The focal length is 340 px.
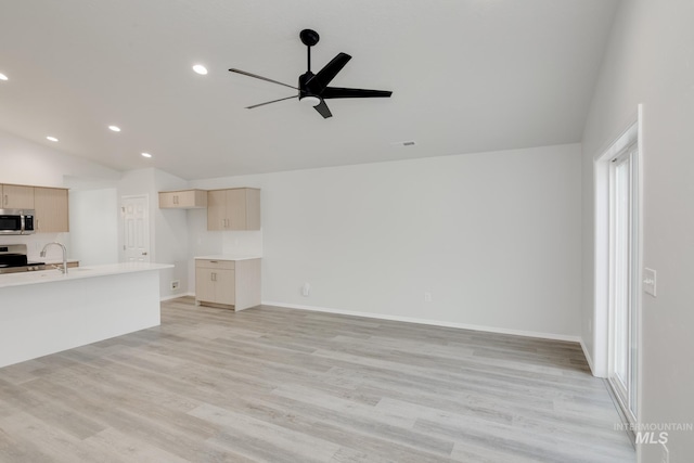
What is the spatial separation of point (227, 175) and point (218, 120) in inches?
89.3

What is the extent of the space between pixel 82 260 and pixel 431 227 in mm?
8350

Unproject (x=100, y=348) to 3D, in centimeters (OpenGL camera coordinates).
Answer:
(-297, -141, -414)

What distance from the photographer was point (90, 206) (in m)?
8.21

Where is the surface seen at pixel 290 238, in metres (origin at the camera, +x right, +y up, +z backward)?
(-1.02, -0.12, -6.16)

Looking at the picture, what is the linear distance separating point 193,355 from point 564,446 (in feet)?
11.7

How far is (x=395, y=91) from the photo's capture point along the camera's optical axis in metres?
3.52

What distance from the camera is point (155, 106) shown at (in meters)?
4.29

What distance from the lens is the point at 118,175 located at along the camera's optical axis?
698cm

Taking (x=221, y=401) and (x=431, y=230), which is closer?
(x=221, y=401)

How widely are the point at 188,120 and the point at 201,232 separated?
3103 millimetres

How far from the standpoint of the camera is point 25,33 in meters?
3.13

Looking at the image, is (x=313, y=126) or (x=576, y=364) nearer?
(x=576, y=364)

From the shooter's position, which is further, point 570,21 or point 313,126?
point 313,126

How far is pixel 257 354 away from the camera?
3.91 metres

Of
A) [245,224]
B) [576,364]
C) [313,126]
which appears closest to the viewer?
[576,364]

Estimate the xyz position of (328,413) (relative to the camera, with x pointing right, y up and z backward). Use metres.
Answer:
(-0.15, -1.41, -2.65)

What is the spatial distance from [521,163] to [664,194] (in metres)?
3.04

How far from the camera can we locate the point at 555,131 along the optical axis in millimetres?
3971

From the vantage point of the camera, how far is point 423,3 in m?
2.44

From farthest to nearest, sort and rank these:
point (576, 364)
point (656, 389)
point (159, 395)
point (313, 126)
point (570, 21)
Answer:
point (313, 126) > point (576, 364) > point (159, 395) > point (570, 21) > point (656, 389)

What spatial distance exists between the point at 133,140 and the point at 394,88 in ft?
14.0

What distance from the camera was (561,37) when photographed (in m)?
2.64
